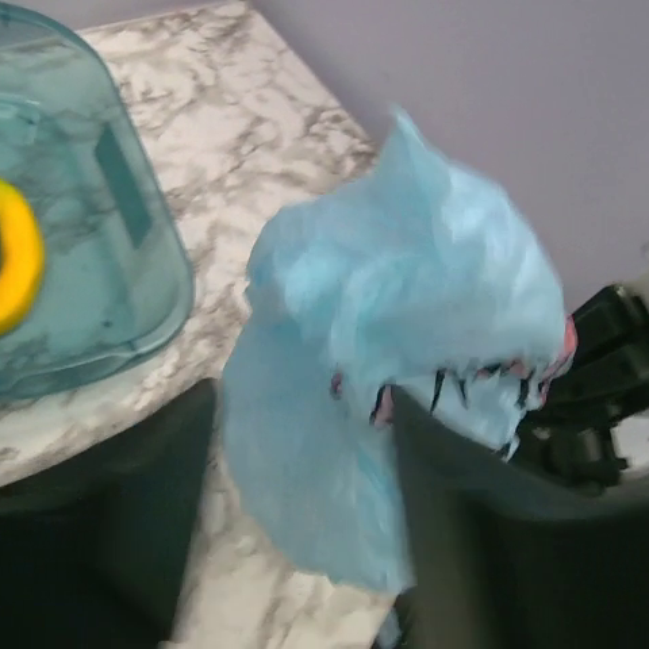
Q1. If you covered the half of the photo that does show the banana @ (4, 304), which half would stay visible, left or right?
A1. Right.

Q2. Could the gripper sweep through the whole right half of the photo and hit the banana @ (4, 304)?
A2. No.

